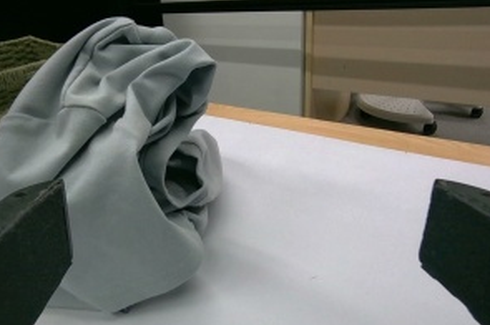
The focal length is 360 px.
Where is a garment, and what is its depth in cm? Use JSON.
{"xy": [110, 135], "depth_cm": 20.7}
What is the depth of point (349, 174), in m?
0.361
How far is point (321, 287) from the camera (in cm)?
24.0
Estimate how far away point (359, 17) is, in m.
1.326
